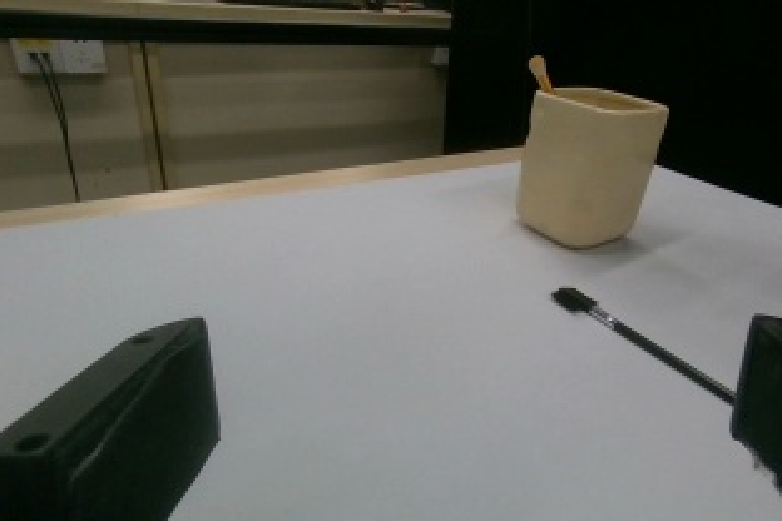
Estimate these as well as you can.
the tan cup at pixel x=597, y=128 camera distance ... 38.6 centimetres.
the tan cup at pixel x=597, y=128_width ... 9.6 centimetres.
